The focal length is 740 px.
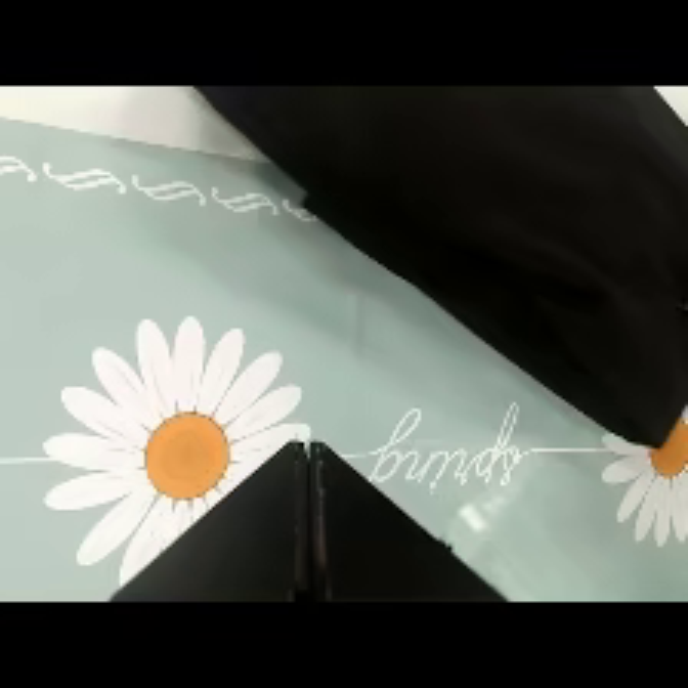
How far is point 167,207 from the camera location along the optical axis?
31.4 centimetres

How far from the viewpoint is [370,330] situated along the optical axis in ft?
1.188

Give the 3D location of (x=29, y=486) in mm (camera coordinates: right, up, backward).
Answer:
(-115, -52, -292)

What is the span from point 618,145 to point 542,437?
174 millimetres

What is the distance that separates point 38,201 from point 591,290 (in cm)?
29.5

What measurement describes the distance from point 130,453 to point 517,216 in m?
0.234

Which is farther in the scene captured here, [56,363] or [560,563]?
[560,563]

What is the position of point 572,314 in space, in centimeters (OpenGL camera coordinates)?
(14.2, 2.3, -41.6)

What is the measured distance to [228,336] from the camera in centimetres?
32.8

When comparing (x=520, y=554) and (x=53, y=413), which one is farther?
(x=520, y=554)

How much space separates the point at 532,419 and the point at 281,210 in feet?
0.609

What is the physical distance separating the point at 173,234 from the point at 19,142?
0.069 metres

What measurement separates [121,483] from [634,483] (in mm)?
311

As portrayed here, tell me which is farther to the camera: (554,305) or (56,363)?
(554,305)

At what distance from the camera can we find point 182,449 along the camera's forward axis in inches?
12.60

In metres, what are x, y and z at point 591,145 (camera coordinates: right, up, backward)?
(0.153, 0.119, -0.418)

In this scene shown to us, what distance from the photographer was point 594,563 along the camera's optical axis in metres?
0.438

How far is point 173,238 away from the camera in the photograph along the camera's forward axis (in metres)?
0.316

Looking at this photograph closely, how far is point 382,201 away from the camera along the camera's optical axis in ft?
1.181

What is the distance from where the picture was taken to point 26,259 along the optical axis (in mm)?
289

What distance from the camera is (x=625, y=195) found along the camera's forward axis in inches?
16.95
